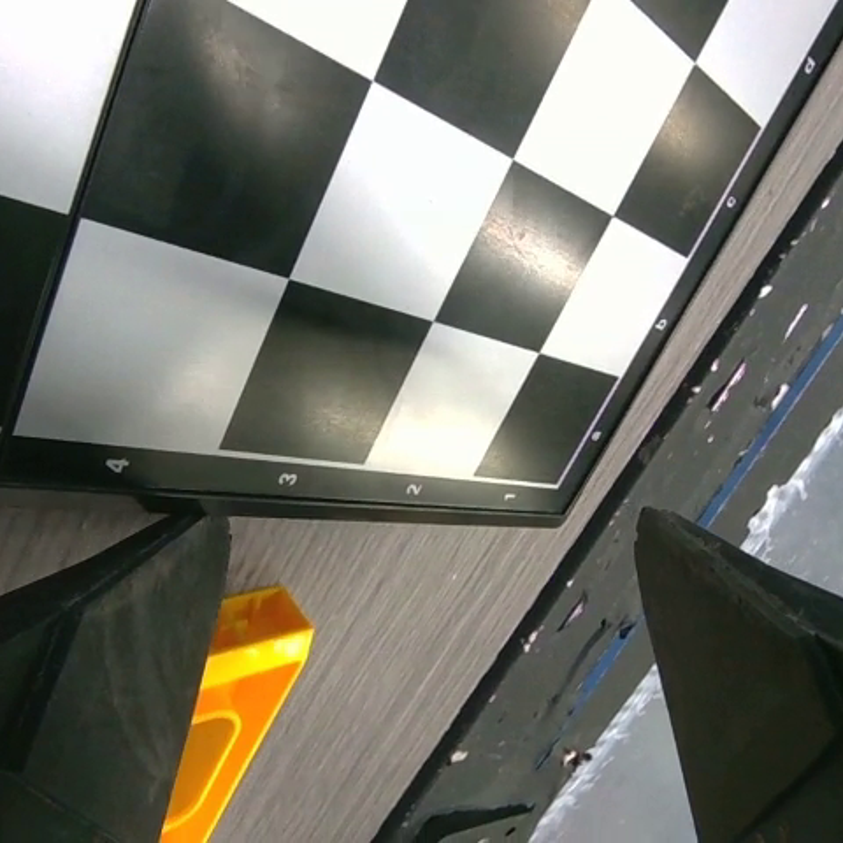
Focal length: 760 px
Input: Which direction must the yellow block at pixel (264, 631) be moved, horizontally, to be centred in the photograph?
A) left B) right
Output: B)
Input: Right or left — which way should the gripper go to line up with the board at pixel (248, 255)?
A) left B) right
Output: A)
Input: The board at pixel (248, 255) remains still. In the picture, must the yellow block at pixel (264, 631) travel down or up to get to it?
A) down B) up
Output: B)
